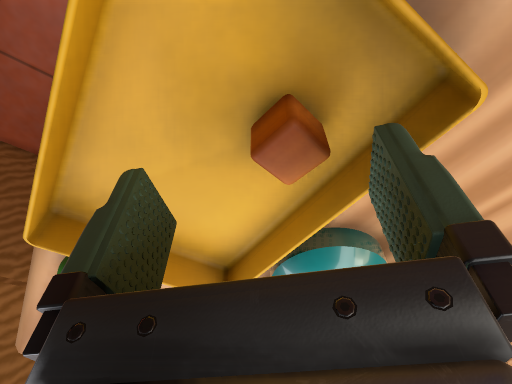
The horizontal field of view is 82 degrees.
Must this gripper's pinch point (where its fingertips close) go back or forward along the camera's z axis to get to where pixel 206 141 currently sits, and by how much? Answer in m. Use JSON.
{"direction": "forward", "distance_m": 0.037}

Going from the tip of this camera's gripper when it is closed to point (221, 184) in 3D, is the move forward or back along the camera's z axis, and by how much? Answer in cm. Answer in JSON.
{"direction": "forward", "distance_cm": 6.1}

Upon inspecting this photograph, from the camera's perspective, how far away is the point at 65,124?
0.147 meters

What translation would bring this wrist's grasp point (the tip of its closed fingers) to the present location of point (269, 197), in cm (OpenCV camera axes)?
(0.7, 0.9, 6.9)

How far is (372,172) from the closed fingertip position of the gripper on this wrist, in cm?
4.8

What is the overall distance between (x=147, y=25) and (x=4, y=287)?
103.5cm

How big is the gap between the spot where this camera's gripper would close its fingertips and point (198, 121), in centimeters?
5.5

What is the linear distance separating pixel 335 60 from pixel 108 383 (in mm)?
144

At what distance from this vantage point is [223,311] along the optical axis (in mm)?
64

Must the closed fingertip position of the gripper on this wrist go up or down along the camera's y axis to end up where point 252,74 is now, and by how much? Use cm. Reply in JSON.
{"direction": "up", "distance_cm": 5.2}

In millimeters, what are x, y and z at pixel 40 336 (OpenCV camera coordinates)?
(-57, 38, 77)

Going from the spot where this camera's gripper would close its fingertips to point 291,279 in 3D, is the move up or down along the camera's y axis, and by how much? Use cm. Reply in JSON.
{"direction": "down", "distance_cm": 2.5}

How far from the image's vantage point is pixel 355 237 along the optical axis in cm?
22.6

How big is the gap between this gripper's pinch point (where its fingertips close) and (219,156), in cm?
5.4

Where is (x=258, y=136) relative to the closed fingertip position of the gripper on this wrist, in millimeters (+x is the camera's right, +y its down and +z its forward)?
(-1, -22, 12)

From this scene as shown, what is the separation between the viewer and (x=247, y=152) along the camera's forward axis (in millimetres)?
174

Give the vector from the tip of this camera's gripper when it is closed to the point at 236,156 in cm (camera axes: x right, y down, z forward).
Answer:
(-1.4, -1.6, 4.5)

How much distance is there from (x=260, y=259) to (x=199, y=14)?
160mm

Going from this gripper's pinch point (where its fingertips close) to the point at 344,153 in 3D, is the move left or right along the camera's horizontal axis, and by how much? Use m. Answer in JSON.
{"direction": "right", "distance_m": 0.051}

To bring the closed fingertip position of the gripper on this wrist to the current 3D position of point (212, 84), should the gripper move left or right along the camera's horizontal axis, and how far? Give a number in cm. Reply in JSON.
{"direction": "left", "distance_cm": 2.4}
